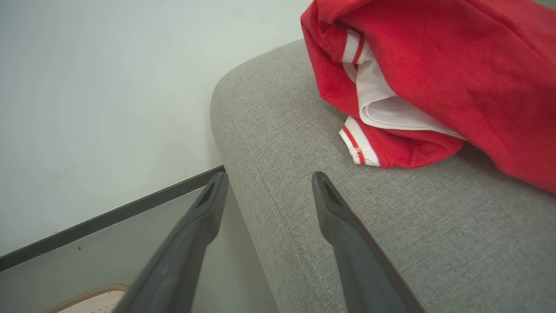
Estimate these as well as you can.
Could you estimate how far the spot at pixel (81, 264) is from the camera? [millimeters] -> Approximately 523 mm
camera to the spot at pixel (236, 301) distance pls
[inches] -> Approximately 17 in
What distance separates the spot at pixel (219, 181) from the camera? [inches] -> Approximately 4 in
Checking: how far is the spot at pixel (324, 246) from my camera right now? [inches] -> Approximately 6 in
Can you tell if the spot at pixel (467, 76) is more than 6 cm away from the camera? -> Yes
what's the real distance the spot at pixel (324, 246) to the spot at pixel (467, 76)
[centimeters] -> Approximately 13 cm
